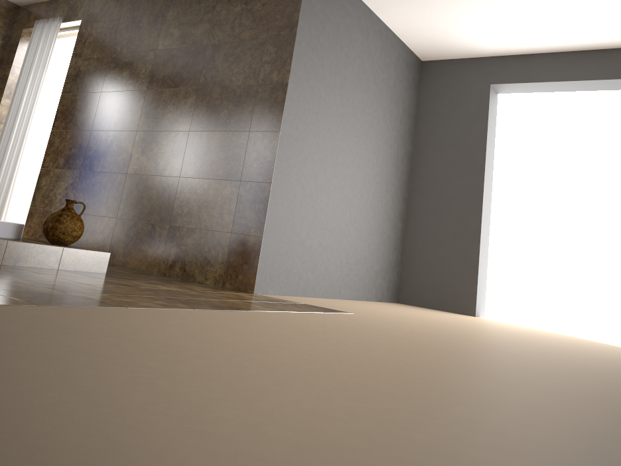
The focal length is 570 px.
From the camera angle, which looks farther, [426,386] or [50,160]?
[50,160]

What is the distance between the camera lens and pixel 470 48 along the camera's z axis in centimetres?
540

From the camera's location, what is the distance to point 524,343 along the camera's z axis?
3.19 metres

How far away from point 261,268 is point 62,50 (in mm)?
3974

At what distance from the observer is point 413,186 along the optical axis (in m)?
5.84

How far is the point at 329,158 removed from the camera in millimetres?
4473

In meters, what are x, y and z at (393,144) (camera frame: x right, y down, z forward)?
(0.80, -0.84, 5.46)

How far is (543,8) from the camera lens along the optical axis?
439cm

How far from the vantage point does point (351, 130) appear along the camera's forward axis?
4.74 metres

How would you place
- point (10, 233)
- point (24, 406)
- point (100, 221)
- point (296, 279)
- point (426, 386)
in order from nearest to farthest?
point (24, 406), point (426, 386), point (10, 233), point (296, 279), point (100, 221)

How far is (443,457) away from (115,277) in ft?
9.11

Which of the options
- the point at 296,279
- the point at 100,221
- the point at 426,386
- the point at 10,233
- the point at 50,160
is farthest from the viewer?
the point at 50,160

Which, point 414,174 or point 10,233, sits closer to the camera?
point 10,233

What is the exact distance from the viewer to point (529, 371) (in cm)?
203

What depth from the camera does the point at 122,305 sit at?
209 centimetres

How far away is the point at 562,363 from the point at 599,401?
88 centimetres

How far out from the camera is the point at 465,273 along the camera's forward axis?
5.49 metres

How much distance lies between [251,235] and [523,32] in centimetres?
308

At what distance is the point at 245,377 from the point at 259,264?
2640 mm

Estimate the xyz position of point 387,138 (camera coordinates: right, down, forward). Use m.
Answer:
(0.73, -0.88, 5.34)

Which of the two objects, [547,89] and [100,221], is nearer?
[100,221]

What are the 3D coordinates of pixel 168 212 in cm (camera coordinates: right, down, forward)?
(-105, -16, 432)

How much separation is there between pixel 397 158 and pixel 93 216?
9.13 ft
